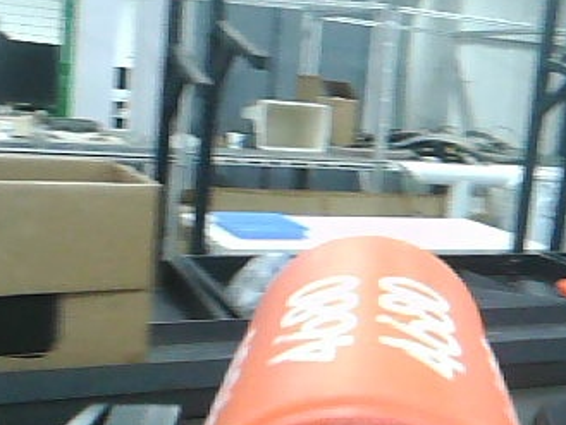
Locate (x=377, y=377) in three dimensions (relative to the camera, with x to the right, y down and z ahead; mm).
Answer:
(11, 19, 96)

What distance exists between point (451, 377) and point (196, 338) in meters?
1.007

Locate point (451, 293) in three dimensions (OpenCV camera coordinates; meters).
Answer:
(0.030, 0.014, 0.148)

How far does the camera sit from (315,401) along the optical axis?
89 millimetres

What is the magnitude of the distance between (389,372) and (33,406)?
97.6 centimetres

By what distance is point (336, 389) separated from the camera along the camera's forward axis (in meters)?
0.092

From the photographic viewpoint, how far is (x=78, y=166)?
1101mm

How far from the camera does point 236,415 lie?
0.096m

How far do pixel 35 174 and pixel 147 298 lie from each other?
0.221 m

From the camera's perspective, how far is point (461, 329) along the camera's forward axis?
12.7cm

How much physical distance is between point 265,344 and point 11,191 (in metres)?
0.885

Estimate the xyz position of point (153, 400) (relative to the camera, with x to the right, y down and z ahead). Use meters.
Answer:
(-0.155, 0.227, 1.045)

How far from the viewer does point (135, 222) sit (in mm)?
1020

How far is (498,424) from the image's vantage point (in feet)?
0.309

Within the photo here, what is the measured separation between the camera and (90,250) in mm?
1019

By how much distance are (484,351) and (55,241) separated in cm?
92.9

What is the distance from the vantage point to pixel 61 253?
101.4 cm
